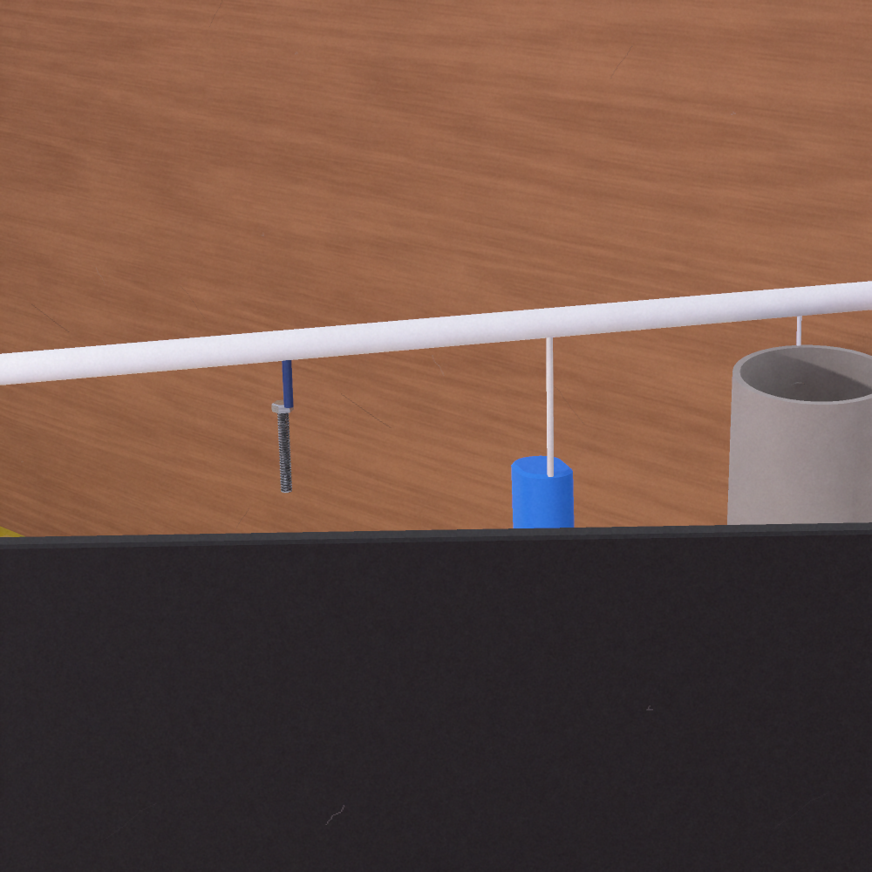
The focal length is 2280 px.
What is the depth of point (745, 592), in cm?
64.4
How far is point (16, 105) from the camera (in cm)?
173.5
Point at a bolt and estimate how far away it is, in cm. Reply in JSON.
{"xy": [283, 445], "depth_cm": 93.0}
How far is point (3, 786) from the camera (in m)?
0.67
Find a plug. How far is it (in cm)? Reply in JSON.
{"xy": [541, 493], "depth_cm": 96.0}
